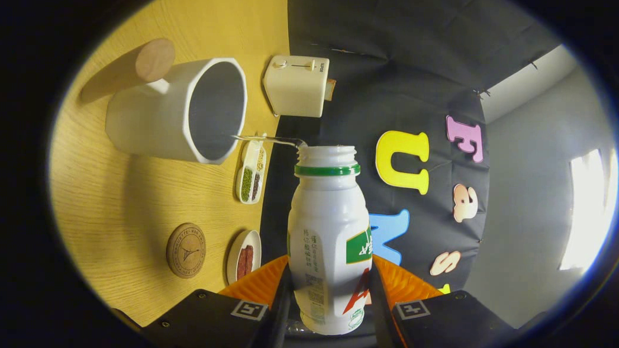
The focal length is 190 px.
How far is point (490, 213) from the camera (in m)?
1.02
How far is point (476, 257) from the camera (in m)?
0.92
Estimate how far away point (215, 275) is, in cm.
26.6
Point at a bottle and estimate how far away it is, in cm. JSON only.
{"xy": [330, 248], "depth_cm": 9.4}
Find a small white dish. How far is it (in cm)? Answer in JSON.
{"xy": [248, 238], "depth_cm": 40.4}
